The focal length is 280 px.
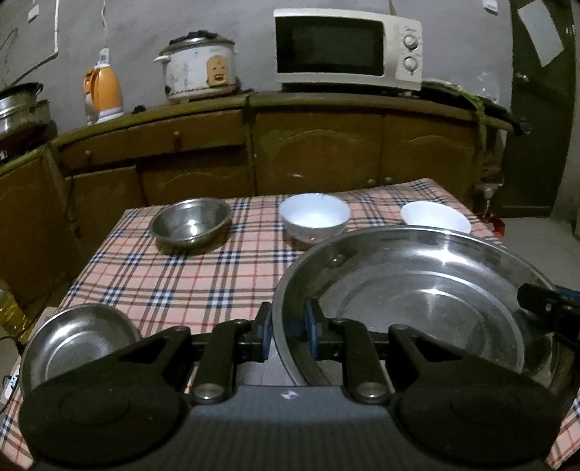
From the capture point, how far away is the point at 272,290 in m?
0.410

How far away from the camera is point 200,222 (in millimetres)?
555

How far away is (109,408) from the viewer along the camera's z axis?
0.043 m

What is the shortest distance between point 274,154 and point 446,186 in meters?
0.562

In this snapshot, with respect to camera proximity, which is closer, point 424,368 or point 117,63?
point 424,368

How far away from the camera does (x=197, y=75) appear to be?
0.758 m

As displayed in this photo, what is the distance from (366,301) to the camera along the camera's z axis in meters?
0.201

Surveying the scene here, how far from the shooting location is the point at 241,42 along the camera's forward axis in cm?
96.4

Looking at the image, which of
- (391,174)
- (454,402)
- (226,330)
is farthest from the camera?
(391,174)

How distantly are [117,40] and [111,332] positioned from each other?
1.350 m

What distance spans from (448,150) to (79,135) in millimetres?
1211

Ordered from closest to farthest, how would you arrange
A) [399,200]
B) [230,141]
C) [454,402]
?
1. [454,402]
2. [399,200]
3. [230,141]

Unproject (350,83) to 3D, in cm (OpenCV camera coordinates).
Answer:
(17.7, -45.2, 71.8)

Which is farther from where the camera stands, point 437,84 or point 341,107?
point 437,84

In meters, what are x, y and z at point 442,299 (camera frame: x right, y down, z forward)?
(0.126, 0.052, 0.199)

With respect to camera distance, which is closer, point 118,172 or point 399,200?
point 399,200

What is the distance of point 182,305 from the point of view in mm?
382

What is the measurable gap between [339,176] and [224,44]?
23.70 inches

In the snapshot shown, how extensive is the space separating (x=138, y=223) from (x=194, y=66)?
0.540m

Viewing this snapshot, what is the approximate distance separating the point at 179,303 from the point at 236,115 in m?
0.522

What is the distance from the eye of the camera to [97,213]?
840 millimetres

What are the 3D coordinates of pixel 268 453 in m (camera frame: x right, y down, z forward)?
(-0.004, 0.040, 0.039)

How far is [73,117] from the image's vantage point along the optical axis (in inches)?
41.64
